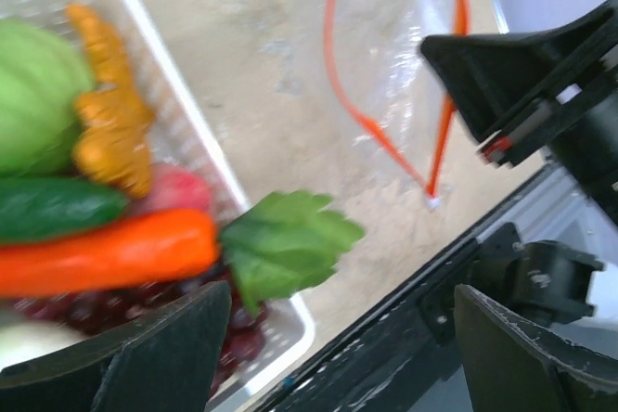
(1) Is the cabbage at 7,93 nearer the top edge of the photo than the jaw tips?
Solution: Yes.
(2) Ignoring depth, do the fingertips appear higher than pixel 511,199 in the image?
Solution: No.
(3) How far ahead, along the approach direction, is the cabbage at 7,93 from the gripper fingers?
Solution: Estimated 0.108 metres.
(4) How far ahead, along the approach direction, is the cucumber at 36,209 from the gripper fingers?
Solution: Estimated 0.060 metres.
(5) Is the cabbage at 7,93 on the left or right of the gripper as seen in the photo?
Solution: Left!
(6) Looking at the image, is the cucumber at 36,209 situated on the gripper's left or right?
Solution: Going by the photo, left.
